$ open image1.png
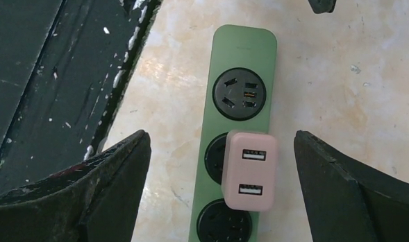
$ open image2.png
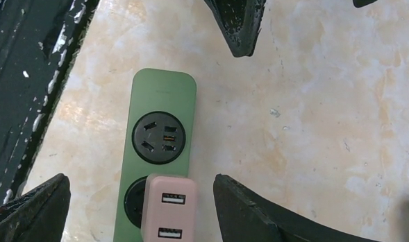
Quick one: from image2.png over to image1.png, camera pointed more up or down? down
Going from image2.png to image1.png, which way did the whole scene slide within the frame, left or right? right
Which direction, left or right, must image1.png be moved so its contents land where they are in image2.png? left
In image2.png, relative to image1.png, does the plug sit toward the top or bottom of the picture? bottom
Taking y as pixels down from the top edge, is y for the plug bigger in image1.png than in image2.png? no
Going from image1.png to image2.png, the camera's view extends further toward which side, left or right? right
